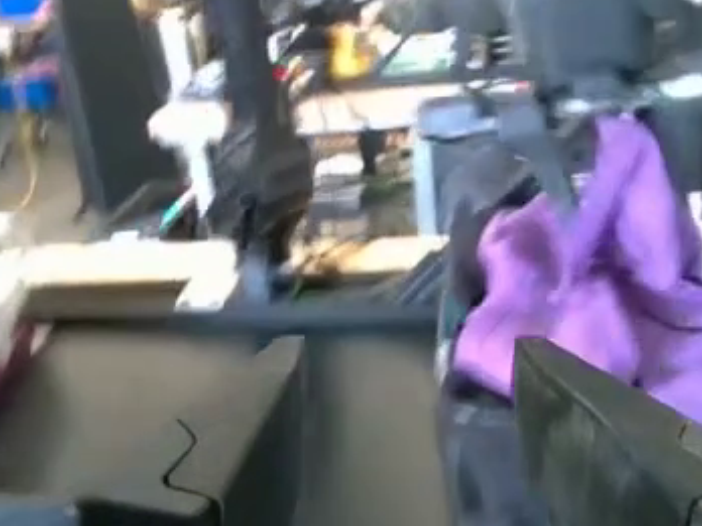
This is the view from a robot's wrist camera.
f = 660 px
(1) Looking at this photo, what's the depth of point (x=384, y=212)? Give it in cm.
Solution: ~260.3 cm
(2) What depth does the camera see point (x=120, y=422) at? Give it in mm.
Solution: ~499 mm
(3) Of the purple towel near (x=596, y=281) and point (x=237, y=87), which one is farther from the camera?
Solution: Point (x=237, y=87)
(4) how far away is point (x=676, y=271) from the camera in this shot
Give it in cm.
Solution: ~29.2 cm
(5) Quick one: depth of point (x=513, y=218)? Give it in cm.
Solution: ~36.2 cm
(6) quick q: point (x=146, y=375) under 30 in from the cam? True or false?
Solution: True
